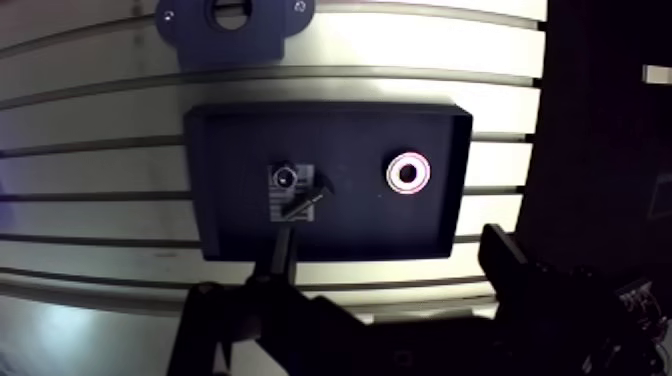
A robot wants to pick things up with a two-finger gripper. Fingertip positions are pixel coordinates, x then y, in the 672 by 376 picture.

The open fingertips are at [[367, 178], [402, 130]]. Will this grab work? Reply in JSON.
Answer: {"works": false, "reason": "slips"}

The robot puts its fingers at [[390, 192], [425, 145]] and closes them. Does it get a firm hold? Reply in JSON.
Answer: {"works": true}

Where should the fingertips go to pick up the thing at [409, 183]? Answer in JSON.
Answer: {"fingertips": [[375, 185], [433, 150]]}

